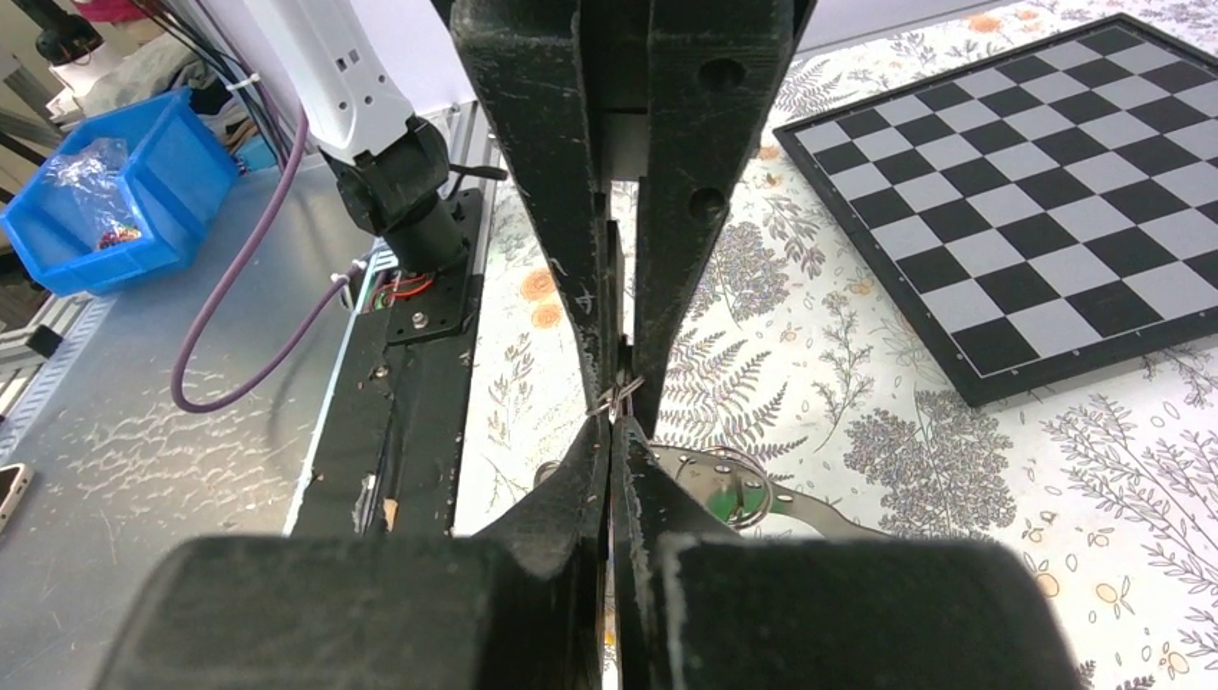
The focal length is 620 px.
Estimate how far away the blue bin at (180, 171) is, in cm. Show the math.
True span ≈ 24.9 cm
Edges: (25, 263), (218, 142)
Span in the image = √((218 - 25)² + (263 - 142)²) = 228 px
Depth = focal length · true span / span in the image = 620 · 24.9 / 228 = 67.7 cm
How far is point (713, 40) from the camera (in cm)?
9.7
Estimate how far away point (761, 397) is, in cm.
41.0
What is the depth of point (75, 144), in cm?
73.2
